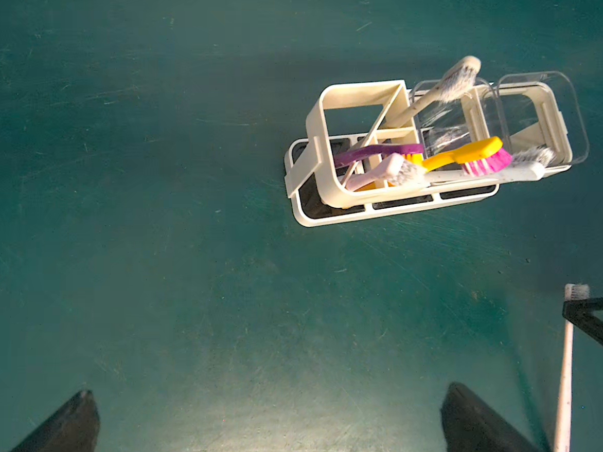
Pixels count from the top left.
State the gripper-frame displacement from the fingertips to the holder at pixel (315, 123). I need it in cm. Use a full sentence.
To touch the holder at pixel (315, 123), the robot must shift its gripper 3.6 cm right, 1.8 cm up and 18.9 cm forward.
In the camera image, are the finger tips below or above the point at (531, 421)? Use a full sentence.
The finger tips appear above the point at (531, 421) in the camera image.
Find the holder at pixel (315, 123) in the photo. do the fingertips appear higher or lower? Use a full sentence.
In the photo, the fingertips appear lower than the holder at pixel (315, 123).
